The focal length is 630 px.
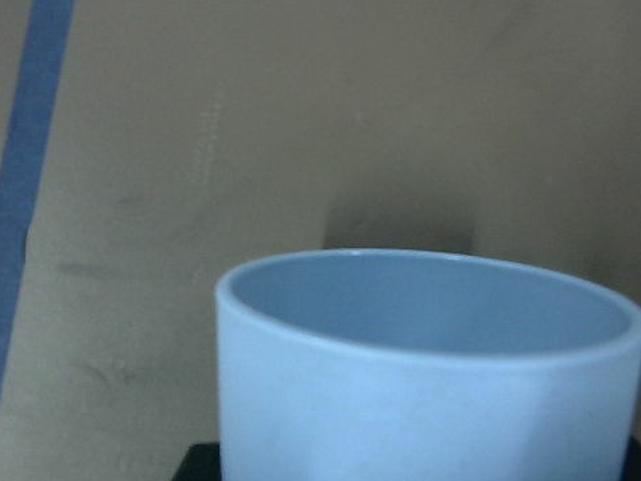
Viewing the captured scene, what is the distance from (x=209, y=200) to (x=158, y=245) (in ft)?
0.058

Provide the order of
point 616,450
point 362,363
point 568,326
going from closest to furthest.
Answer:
point 362,363 → point 616,450 → point 568,326

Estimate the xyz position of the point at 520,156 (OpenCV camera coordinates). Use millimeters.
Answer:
(53, -22, 161)

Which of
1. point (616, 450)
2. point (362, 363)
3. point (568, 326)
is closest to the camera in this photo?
point (362, 363)

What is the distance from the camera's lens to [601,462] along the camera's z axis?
0.115 meters

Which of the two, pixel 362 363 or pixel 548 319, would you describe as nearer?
pixel 362 363

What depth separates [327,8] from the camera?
0.526ft

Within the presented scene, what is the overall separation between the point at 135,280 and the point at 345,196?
0.192 ft

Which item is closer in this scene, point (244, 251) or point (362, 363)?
point (362, 363)

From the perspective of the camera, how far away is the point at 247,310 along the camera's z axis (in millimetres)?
122

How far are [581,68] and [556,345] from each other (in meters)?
0.073

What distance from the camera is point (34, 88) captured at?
0.163 metres

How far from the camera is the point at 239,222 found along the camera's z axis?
0.164 metres

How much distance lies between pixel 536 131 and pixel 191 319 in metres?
0.103

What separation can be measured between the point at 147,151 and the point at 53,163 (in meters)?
0.024

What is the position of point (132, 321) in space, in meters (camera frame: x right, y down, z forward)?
(-0.048, 0.021, 0.165)

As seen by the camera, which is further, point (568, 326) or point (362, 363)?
point (568, 326)

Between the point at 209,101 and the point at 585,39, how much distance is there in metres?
0.099

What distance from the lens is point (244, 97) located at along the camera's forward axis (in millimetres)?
162

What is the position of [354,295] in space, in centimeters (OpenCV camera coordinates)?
(0.9, 1.4, 15.5)

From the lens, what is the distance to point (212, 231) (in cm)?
16.4

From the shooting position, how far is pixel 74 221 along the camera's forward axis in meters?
0.164

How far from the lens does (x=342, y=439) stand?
9.9cm
